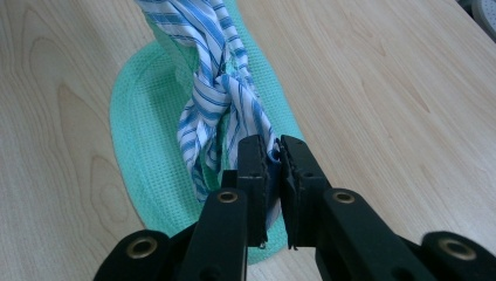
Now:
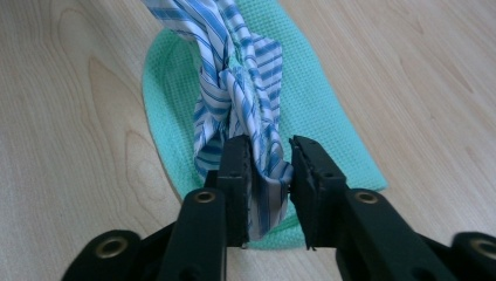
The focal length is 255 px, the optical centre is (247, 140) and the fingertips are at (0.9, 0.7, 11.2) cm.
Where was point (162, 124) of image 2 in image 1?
[126, 149]
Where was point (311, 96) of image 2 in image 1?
[275, 119]
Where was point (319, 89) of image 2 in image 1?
[282, 113]
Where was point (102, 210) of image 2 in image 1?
[65, 232]
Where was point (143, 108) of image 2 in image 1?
[109, 133]
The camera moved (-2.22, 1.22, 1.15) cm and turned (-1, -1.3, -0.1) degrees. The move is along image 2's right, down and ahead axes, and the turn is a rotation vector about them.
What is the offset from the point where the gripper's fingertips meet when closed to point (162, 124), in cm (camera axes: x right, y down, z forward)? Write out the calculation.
Same point in image 1: (126, 149)
Lens distortion: small
Without the rotation = (126, 149) rotated by (1, 1.3, 0.1) degrees = (133, 144)
Shift in x = 133 - 162 = -29 px
Pixels from centre = 133 - 247 = -114 px
Depth = (focal length * move right - pixels from centre * move ahead) / shift = (255 * (-2.22) - (-114) * 1.15) / (-29) = (-566.1 - (-131.1)) / (-29) = -435 / (-29) = 15.0 cm
Right of the camera = (x - centre x) * depth / focal length = (162 - 247) * 15.0 / 255 = -5.0 cm
Down from the camera = (y - centre y) * depth / focal length = (124 - 140) * 15.0 / 255 = -0.9 cm
Offset = (right, down, depth) - fingertips = (-5.0, -0.9, 15.0) - (0.9, 0.7, 11.2) = (-5.9, -1.6, 3.8) cm
Would closing now pinch that exact spot? no
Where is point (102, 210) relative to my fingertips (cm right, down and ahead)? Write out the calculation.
Same point in image 1: (65, 232)
Lens distortion: small
Without the rotation = (65, 232) rotated by (1, 1.3, 0.1) degrees = (75, 225)
Shift in x = 75 - 102 = -27 px
Pixels from centre = 75 - 247 = -172 px
Depth = (focal length * move right - pixels from centre * move ahead) / shift = (255 * (-2.22) - (-172) * 1.15) / (-27) = (-566.1 - (-197.8)) / (-27) = -368.3 / (-27) = 13.6 cm
Right of the camera = (x - centre x) * depth / focal length = (102 - 247) * 13.6 / 255 = -7.7 cm
Down from the camera = (y - centre y) * depth / focal length = (210 - 140) * 13.6 / 255 = 3.7 cm
Offset = (right, down, depth) - fingertips = (-7.7, 3.7, 13.6) - (0.9, 0.7, 11.2) = (-8.6, 3.0, 2.4) cm
Would closing now pinch that exact spot? no
